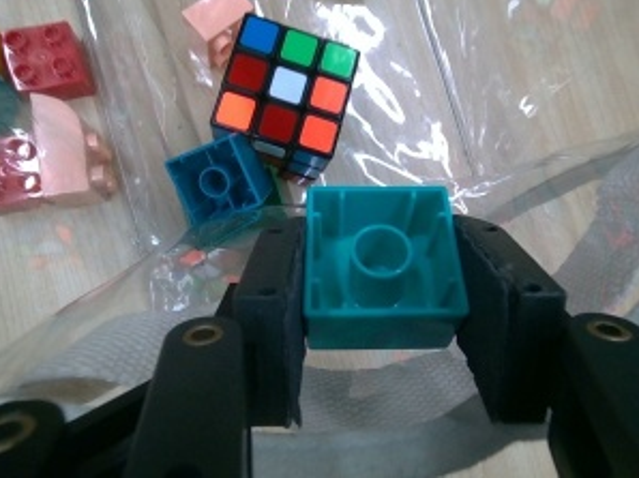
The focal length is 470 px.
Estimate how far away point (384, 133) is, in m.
0.28
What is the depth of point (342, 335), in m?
0.09
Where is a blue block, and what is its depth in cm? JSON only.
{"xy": [382, 296], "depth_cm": 9.0}
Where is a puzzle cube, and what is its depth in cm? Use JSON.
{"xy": [288, 76], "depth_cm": 20.8}
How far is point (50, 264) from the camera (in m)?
0.23
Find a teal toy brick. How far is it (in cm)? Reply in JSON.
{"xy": [219, 174], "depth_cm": 20.0}
